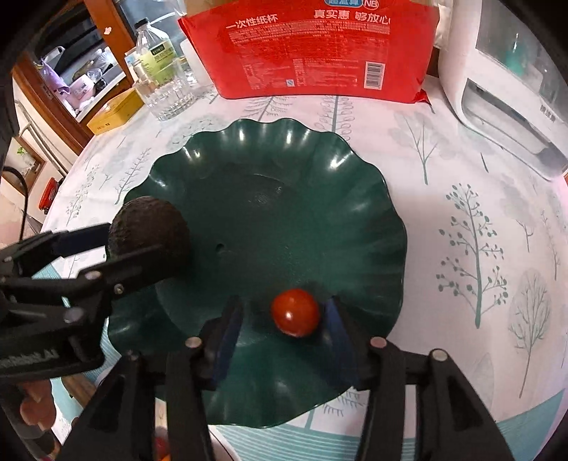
Q1. Which of the point at (334, 250) and the point at (410, 88) is the camera farther from?
A1. point at (410, 88)

Q2. The point at (413, 270) — depth in centimetres? Leave out the unit.
A2. 13.3

Q3. Which object has the greater depth, the point at (212, 93) or the point at (154, 325)?
A3. point at (212, 93)

Q4. What's the straight distance from the point at (410, 88) over to the point at (334, 250) in centimetres? Leave out the unit.
A4. 23.0

